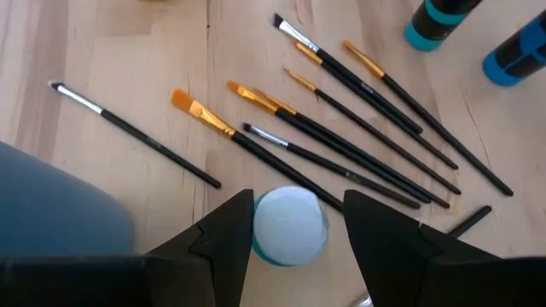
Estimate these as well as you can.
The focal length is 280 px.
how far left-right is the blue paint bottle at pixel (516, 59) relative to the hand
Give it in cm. right by 17.2
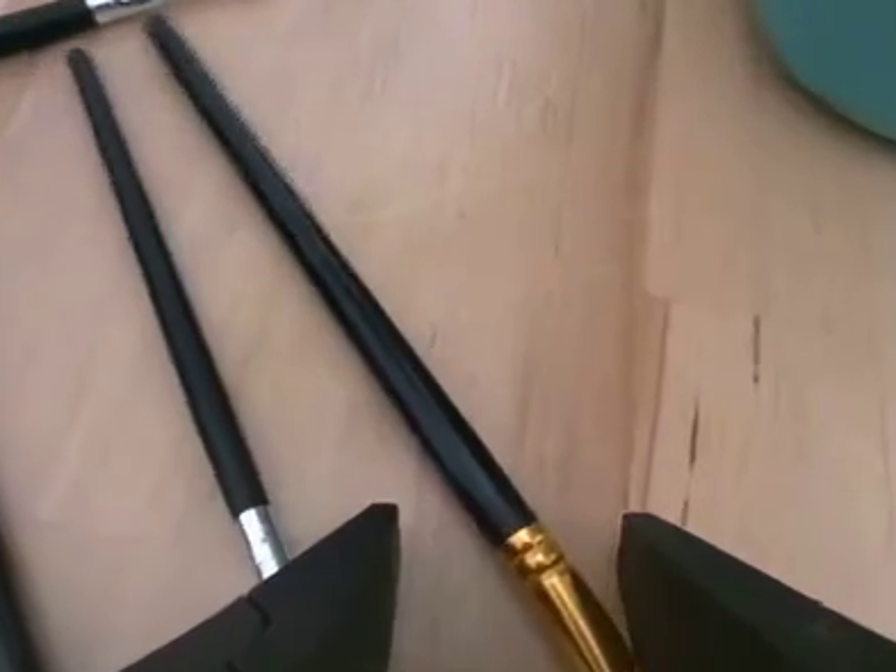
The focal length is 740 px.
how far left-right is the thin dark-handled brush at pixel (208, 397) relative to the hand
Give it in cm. left by 4.7
